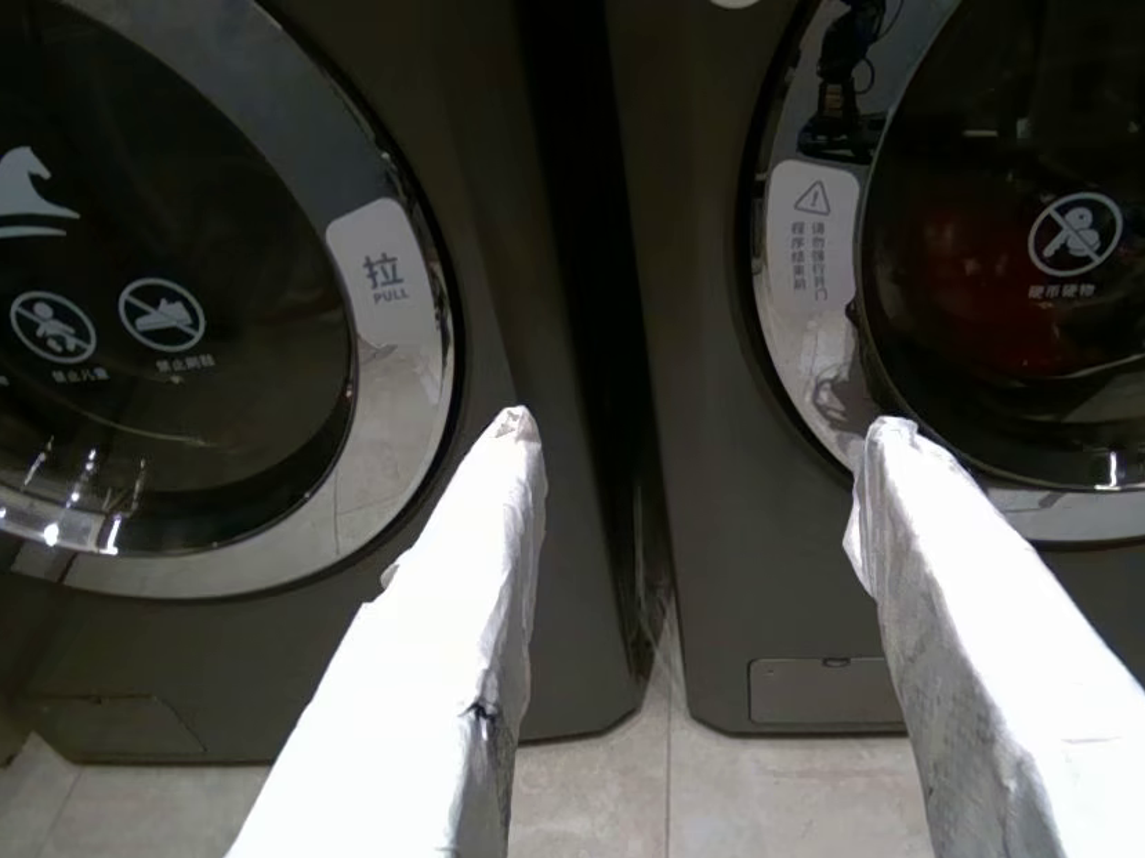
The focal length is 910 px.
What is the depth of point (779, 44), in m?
0.489
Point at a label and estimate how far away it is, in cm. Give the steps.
Pixel: (812, 191)
Opposite edges: (808, 315), (813, 165)
Size in pixels = √((813 - 808)² + (315 - 165)²) = 150 px
Actual size ≈ 9.6 cm
Distance from the camera = focal length · actual size / size in pixels = 910 · 9.6 / 150 = 58.2 cm
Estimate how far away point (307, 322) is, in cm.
62.3
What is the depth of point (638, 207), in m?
0.583
